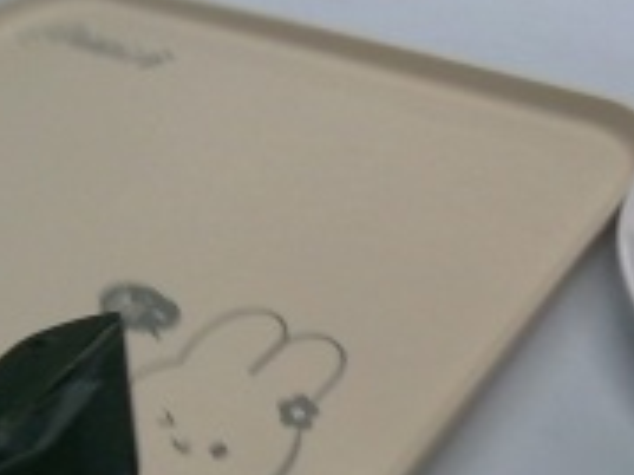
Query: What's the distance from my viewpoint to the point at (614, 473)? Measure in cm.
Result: roughly 18.2 centimeters
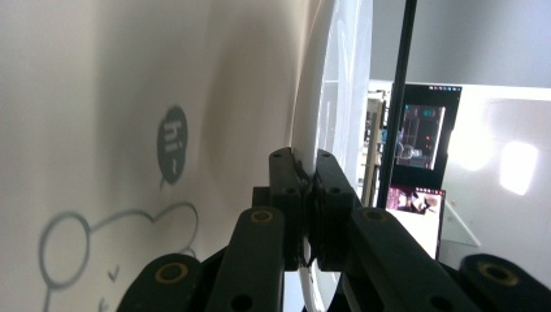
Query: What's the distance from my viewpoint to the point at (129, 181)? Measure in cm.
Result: roughly 9.4 centimeters
